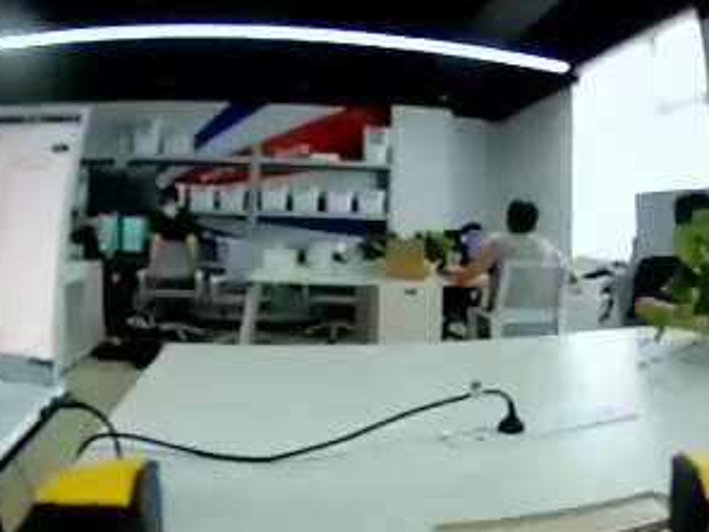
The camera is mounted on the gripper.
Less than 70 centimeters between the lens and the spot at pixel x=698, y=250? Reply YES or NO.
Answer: NO
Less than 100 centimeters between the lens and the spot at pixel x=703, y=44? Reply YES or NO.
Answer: NO
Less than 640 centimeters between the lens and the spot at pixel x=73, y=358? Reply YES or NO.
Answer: YES
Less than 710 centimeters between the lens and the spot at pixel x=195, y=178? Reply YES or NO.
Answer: YES
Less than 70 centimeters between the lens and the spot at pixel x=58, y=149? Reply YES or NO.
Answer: YES
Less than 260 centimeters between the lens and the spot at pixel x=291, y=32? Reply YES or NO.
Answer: NO
